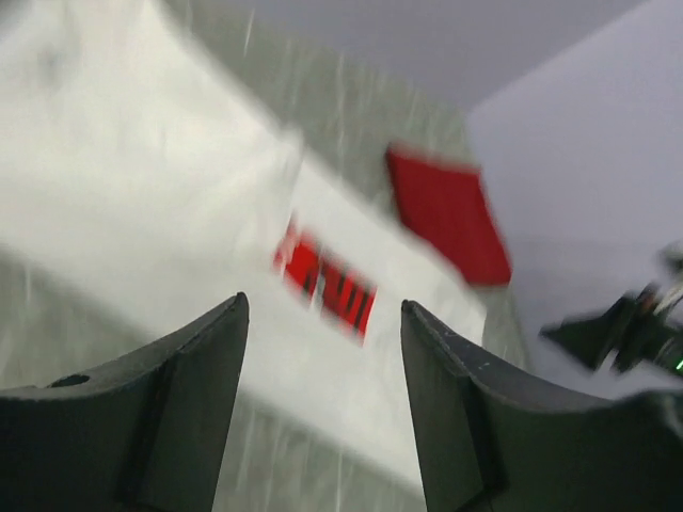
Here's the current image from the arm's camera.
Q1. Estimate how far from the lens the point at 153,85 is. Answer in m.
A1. 0.372

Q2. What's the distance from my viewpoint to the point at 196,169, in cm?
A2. 38.0

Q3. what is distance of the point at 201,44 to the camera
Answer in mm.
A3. 422

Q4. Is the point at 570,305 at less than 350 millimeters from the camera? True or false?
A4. false

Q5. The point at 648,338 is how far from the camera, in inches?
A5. 17.4

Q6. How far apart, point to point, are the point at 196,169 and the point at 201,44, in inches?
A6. 5.6

